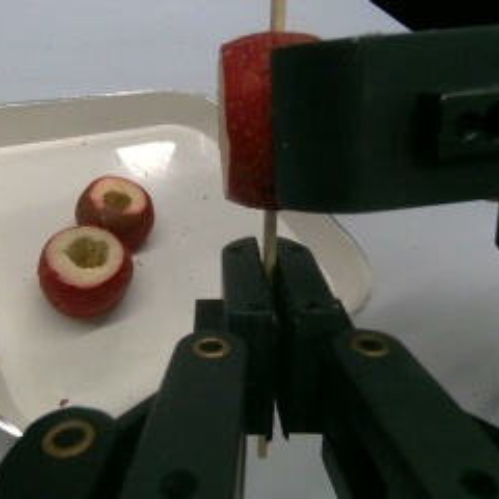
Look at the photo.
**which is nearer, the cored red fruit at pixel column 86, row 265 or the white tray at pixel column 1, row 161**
The cored red fruit

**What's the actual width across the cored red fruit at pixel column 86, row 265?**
Roughly 3.0 centimeters

